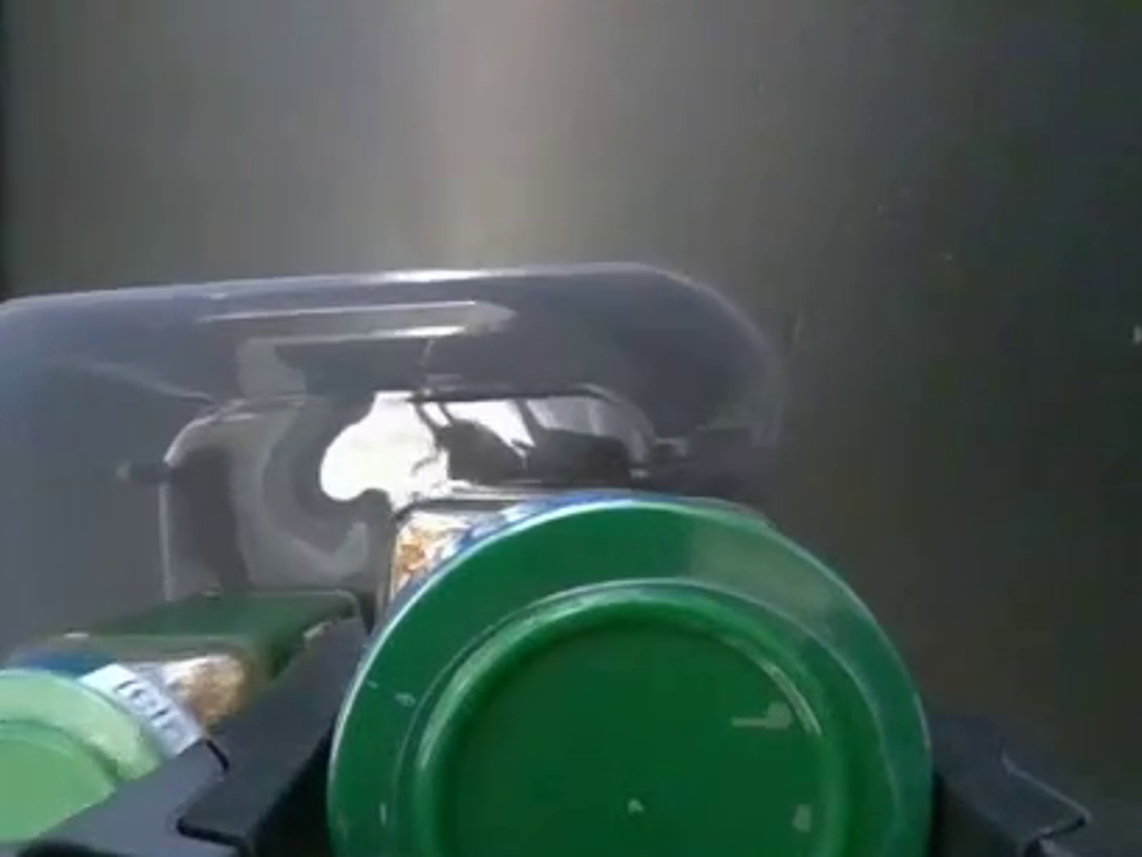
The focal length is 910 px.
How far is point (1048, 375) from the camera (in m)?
0.210
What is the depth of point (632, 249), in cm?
21.8
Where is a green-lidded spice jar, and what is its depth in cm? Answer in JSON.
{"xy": [629, 741], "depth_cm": 6.4}
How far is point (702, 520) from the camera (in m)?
0.066
